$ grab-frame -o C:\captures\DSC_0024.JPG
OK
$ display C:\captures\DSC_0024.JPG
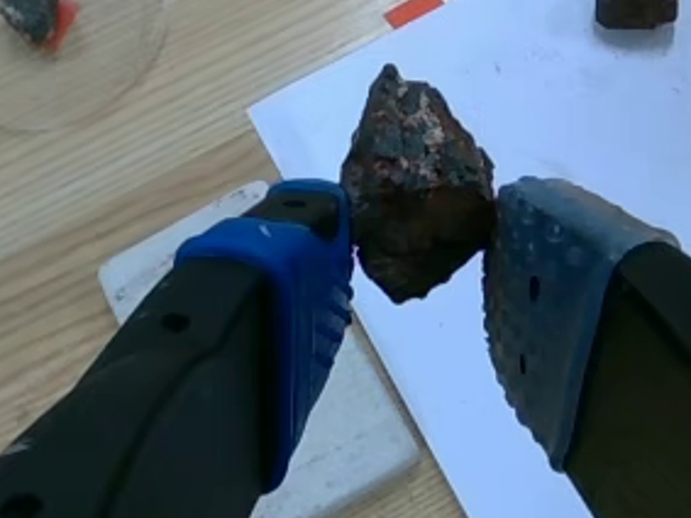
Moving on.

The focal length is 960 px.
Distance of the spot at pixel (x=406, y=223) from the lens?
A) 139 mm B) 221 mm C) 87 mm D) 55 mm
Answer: A)
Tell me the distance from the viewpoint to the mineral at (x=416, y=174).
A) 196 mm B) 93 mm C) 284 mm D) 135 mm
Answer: D)
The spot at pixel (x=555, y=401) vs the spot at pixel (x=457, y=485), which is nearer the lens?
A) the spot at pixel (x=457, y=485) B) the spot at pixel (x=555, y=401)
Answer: B)
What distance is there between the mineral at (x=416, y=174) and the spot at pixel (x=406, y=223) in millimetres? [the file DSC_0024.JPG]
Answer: 8 mm.
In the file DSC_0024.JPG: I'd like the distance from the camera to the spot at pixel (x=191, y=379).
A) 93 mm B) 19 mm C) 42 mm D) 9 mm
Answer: A)
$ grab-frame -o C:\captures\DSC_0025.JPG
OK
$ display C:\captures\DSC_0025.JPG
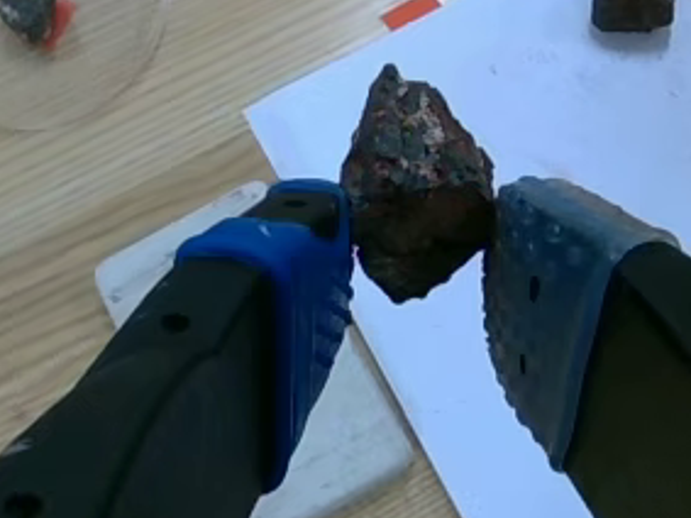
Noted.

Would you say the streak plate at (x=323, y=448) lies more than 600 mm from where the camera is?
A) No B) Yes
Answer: A)
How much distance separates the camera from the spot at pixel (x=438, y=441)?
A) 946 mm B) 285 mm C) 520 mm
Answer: B)
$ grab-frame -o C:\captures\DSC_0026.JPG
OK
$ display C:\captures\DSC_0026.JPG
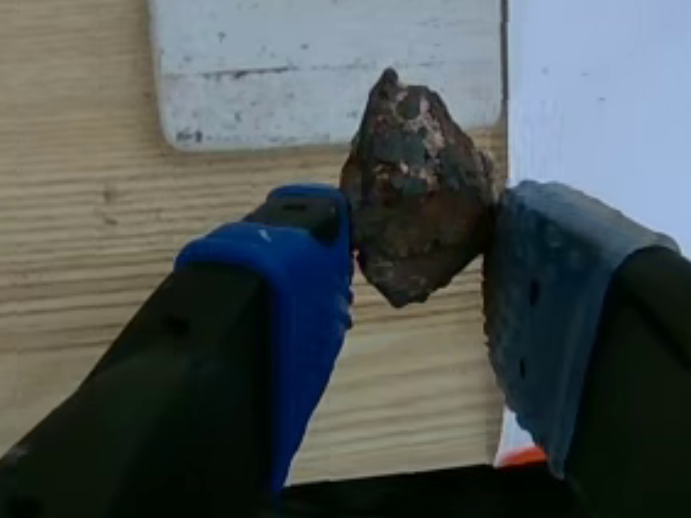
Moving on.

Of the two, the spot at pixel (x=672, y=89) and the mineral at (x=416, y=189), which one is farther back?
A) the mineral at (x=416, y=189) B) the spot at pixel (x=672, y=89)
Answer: B)
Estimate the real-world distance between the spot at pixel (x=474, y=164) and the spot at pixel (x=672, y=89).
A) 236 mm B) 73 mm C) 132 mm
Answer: B)
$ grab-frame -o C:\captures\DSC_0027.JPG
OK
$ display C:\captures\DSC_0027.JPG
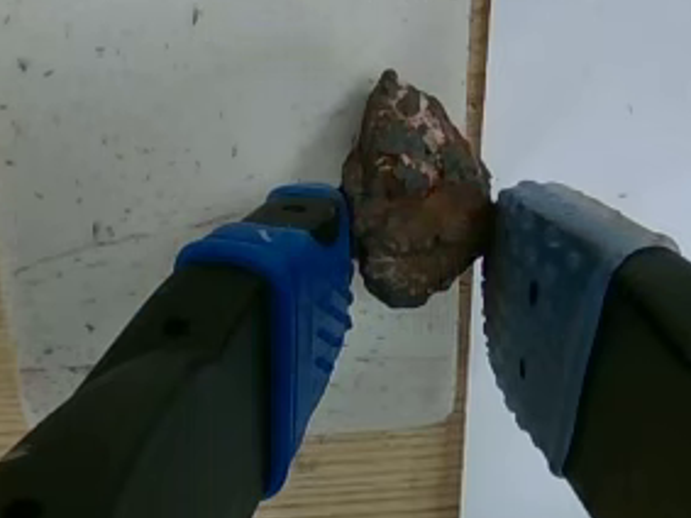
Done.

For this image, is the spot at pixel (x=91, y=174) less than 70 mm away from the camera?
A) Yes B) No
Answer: B)
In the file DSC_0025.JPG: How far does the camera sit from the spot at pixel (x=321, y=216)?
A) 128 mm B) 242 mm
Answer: A)
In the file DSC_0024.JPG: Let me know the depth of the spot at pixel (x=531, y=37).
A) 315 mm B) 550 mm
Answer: A)
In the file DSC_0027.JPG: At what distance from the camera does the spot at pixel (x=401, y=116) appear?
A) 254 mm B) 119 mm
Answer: B)
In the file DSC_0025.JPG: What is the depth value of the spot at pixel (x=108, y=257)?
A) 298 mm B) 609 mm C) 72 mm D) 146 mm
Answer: A)
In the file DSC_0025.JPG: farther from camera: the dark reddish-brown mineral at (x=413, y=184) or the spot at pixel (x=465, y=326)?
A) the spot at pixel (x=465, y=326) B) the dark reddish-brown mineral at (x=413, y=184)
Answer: A)
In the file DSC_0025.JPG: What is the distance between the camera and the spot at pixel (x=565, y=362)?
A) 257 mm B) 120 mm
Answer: B)
